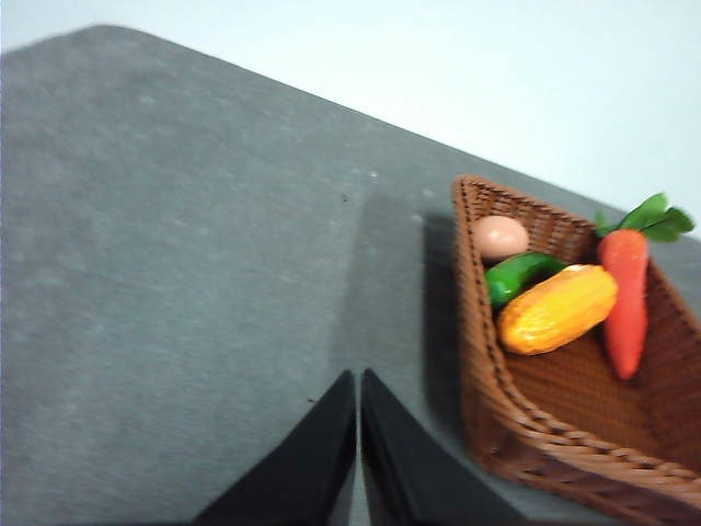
Q: Which of these is closer to the viewer: the red-orange carrot at (627, 298) or the orange-yellow corn at (558, 307)?
A: the orange-yellow corn
Q: Camera distance of the brown wicker basket at (516, 422)? Spell it out.
A: twenty-two centimetres
Q: Which one is less deep in the scene, the pale egg at (500, 236) or the spot at pixel (251, 276)?
A: the spot at pixel (251, 276)
Q: please estimate depth for the green vegetable at (518, 274)
Spell it out.
A: thirty-nine centimetres
Q: Verify: the spot at pixel (210, 374) has smaller depth from the camera than the spot at pixel (514, 163).
A: yep
Q: Checking: how far is the spot at pixel (334, 168) from my camera right now? Spell it out.
A: fifty-four centimetres
Q: Which one is closer to the lens, the spot at pixel (661, 260) or the spot at pixel (148, 355), in this image?
A: the spot at pixel (148, 355)
Q: What's the 3D distance the orange-yellow corn at (558, 307) to the pale egg at (500, 236)? Spell it out.
A: ten centimetres
